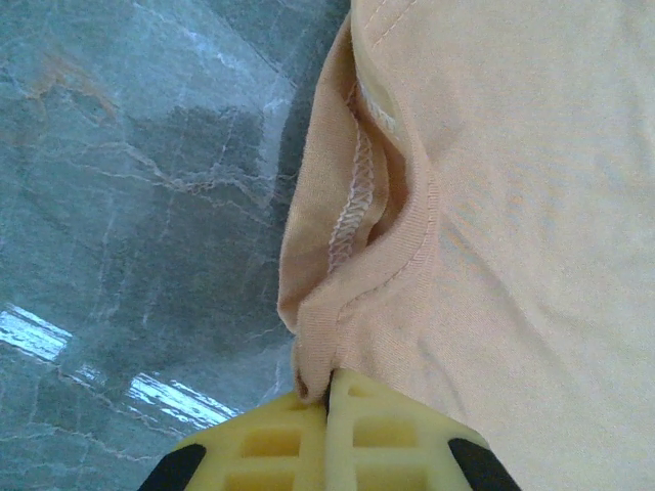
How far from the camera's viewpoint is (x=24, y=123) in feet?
0.289

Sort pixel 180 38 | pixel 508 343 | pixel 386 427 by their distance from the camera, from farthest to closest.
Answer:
pixel 508 343 > pixel 180 38 > pixel 386 427

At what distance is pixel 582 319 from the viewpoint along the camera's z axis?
0.481ft

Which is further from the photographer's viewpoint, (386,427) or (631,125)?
(631,125)

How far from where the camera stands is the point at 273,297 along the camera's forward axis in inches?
4.45

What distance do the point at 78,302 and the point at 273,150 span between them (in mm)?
62

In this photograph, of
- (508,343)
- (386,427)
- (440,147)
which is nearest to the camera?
(386,427)

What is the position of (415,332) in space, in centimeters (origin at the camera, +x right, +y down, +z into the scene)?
(2.8, 2.6, 12.3)

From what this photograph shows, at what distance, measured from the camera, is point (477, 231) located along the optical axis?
0.123 m

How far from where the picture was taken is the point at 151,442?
0.112 meters

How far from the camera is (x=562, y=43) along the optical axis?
122 millimetres

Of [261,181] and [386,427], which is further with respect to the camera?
[261,181]

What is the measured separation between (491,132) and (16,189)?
4.95 inches

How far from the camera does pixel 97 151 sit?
9.3cm

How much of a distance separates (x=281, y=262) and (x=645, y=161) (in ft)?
0.430

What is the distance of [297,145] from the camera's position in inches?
4.16

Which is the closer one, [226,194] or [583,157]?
[226,194]

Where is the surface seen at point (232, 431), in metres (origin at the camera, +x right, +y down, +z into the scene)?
(-0.015, 0.032, 0.068)

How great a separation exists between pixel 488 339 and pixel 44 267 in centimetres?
13.0

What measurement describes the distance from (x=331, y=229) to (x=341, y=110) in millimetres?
31

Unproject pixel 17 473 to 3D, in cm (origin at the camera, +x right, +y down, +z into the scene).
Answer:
(-7.9, 5.9, 10.4)

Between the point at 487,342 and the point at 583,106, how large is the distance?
83mm

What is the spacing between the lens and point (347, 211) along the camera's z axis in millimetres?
110
